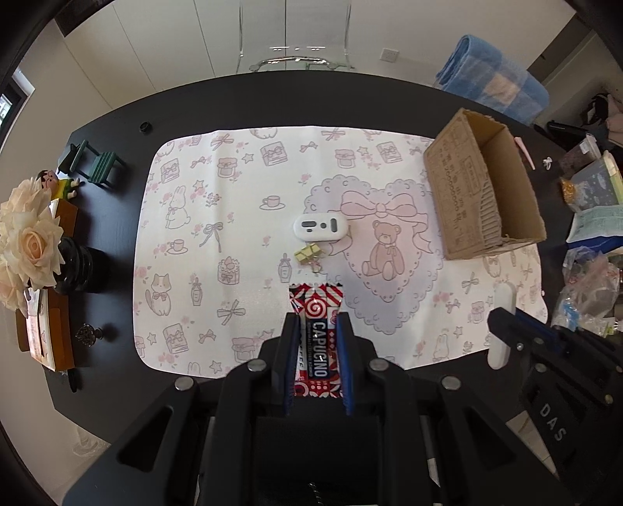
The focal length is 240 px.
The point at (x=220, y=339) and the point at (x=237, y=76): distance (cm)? ~50.2 cm
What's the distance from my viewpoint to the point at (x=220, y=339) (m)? Close to 0.297 m.
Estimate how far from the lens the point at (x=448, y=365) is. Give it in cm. Roughly 31.2 cm from the viewpoint.
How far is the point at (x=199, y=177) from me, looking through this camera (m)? It's 0.333 m away.
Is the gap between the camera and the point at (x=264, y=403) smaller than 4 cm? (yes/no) no
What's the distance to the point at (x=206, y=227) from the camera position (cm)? Roughly 32.0 cm.
